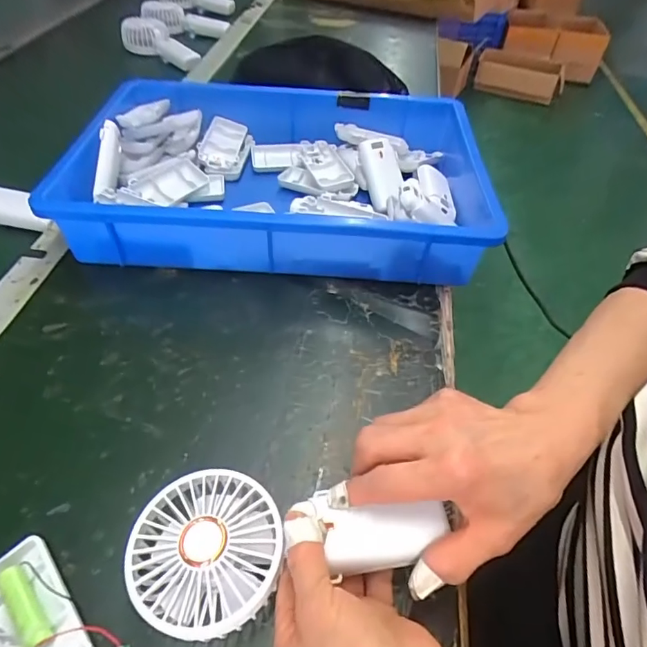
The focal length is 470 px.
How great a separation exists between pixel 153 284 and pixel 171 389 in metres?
0.13

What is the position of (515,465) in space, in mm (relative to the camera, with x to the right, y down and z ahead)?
(99, 73, 241)

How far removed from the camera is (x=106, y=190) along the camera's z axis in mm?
487

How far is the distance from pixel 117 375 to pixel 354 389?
0.657 ft

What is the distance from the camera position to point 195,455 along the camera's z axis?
0.34m

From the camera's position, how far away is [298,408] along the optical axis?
0.38 meters

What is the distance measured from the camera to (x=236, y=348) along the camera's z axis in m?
0.41

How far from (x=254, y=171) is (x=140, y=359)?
30.7 cm

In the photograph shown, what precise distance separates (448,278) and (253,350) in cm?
21.0

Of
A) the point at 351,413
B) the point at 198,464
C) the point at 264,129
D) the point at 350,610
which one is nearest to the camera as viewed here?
the point at 350,610

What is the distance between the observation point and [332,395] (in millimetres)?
385

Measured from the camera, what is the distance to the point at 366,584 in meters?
0.27

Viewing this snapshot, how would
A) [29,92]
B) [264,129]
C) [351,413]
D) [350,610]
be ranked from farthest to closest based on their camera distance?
1. [29,92]
2. [264,129]
3. [351,413]
4. [350,610]

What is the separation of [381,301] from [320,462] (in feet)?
0.59

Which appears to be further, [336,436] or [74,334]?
[74,334]

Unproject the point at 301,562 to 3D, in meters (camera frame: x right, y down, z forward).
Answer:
(-0.011, 0.125, 0.243)

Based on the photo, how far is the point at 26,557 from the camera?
27.9 centimetres

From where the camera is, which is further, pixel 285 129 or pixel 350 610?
pixel 285 129

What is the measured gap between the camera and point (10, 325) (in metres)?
0.42

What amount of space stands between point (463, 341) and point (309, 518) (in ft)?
3.82

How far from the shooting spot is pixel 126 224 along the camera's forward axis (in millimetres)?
425

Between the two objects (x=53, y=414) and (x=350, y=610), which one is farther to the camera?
(x=53, y=414)

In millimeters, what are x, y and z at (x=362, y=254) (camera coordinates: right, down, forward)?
(37, -65, 441)
